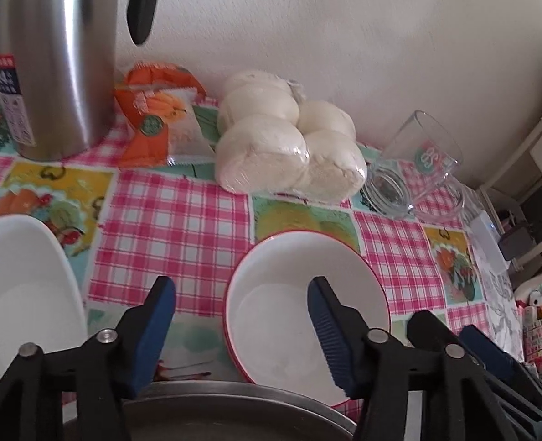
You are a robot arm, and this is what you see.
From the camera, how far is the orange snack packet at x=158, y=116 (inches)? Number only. 8.6
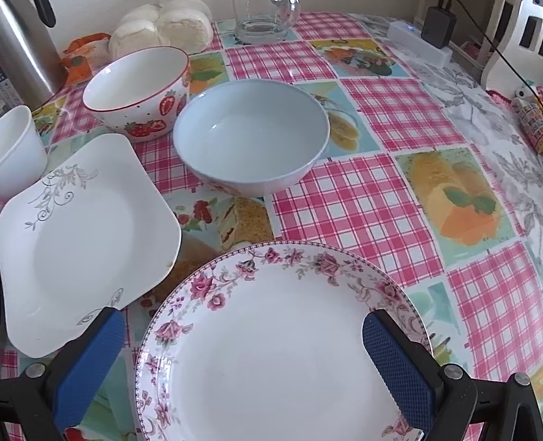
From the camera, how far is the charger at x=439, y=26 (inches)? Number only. 12.3
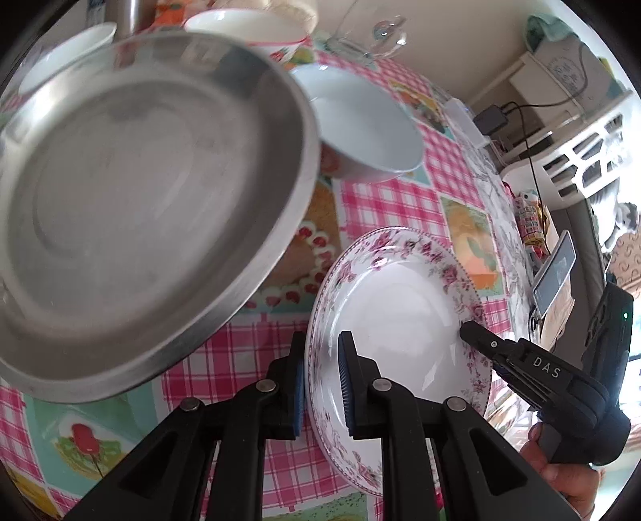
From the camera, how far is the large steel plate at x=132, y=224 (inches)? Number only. 3.5
